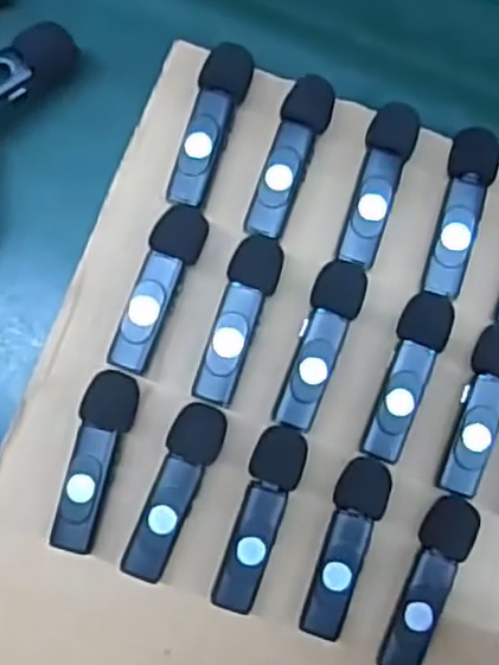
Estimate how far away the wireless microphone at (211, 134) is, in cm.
32.2
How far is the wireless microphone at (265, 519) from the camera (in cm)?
30.3
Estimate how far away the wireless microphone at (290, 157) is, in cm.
32.2
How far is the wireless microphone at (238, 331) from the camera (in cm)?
31.2
